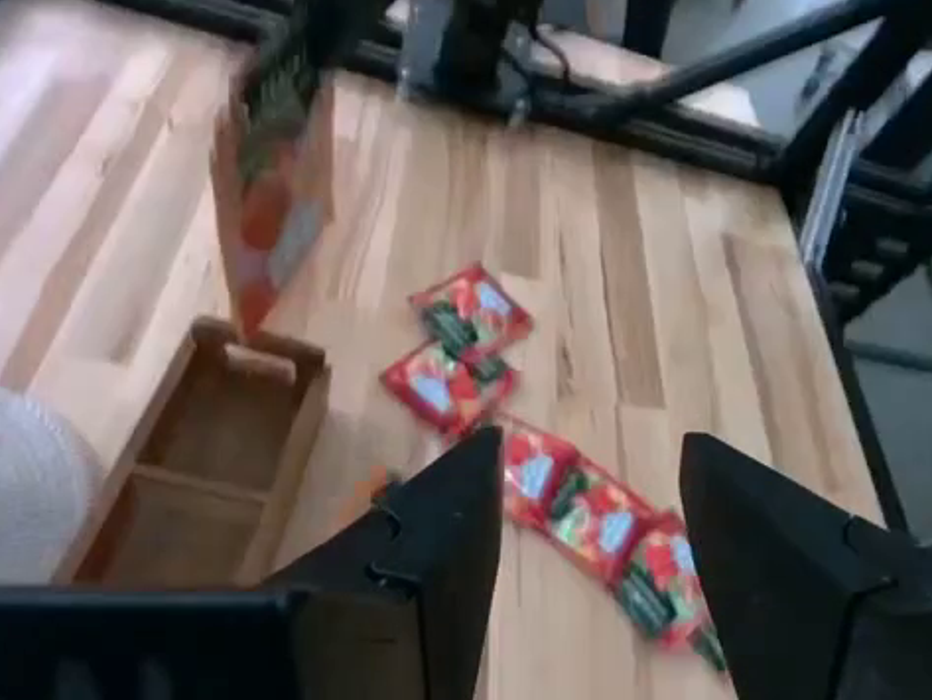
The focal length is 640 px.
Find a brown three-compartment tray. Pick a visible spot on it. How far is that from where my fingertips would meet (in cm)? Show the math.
Where the fingertips would meet: at (608, 464), depth ~ 11.0 cm
Brown three-compartment tray: at (182, 531), depth ~ 32.9 cm
Ahead = object depth - fingertip depth = 32.9 - 11.0 = 21.9 cm
Right of the fingertips ~ -20.0 cm
Down from the fingertips ~ 7.4 cm
Straight-line distance = sqrt(ahead**2 + right**2 + down**2) = sqrt(21.9**2 + (-20.0)**2 + 7.4**2) = 30.6 cm
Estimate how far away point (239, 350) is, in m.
0.355
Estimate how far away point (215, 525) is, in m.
0.334
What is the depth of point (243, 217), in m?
0.142
